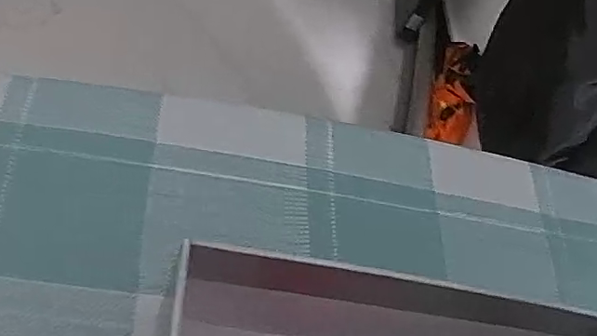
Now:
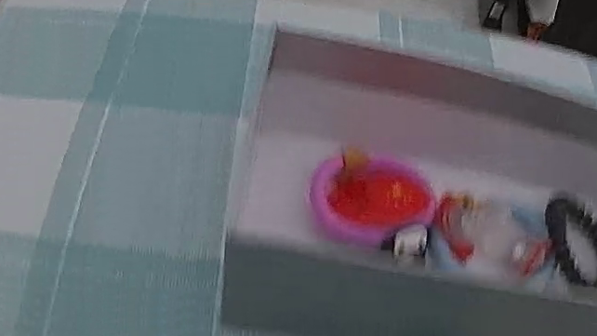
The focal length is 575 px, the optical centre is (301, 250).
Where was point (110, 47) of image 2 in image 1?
out of view
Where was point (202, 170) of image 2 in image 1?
out of view
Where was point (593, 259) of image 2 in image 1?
out of view
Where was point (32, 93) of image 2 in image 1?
out of view
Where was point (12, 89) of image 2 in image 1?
out of view
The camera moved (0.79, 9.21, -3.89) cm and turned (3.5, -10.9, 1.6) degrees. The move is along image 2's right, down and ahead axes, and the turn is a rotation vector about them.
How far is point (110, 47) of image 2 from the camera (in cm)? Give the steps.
Same point in image 1: out of view, so can't triangulate
Depth ≈ 27.1 cm
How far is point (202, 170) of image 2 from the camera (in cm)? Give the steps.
Same point in image 1: out of view, so can't triangulate
Depth ≈ 24.1 cm
